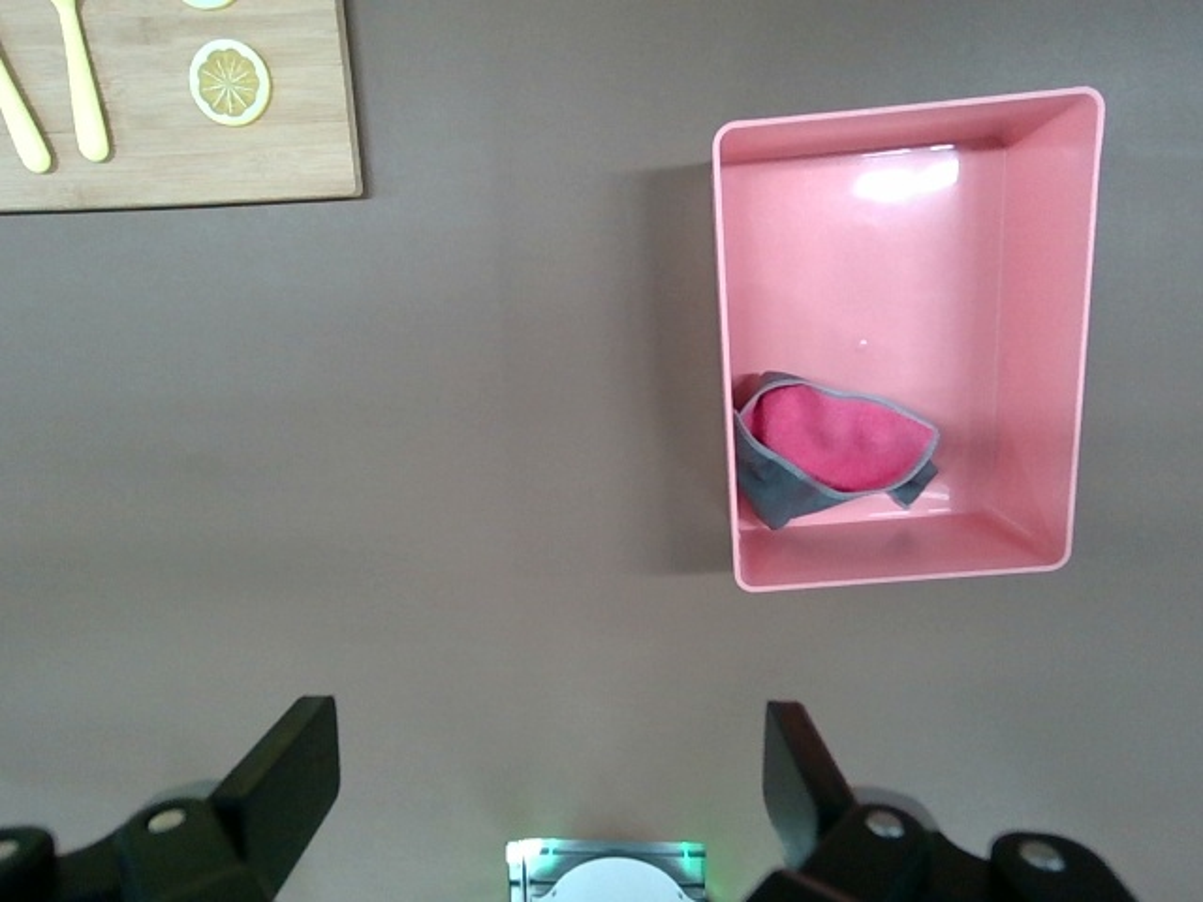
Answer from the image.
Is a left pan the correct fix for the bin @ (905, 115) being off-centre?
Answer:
No.
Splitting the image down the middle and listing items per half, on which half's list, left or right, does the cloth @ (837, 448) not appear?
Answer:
Left.
